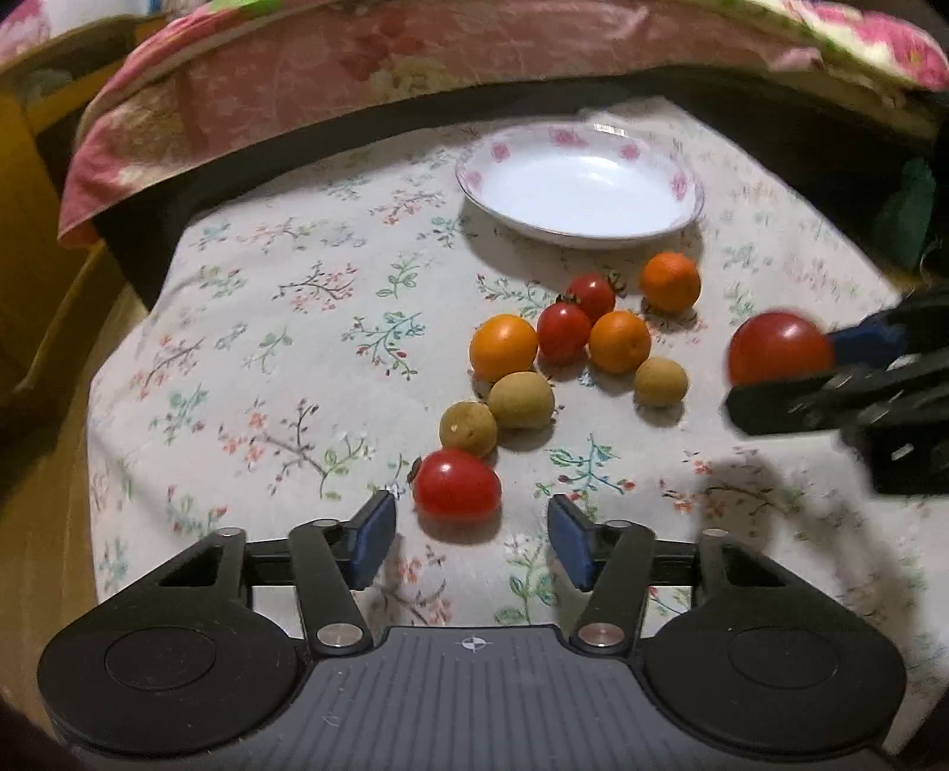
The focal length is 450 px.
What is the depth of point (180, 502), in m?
0.172
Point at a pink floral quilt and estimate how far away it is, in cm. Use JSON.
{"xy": [356, 66], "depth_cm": 31.1}
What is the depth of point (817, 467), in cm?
17.4
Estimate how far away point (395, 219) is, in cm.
30.9
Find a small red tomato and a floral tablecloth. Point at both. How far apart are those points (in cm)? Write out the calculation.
Small red tomato: pixel (457, 485), depth: about 16.6 cm
Floral tablecloth: pixel (285, 333), depth: about 24.9 cm
Gap in the image plane: about 13.0 cm
Depth gap = 24.9 - 16.6 = 8.3 cm
Distance = sqrt(gap in the image plane^2 + depth gap^2) = sqrt(13.0^2 + 8.3^2) = 15.4 cm
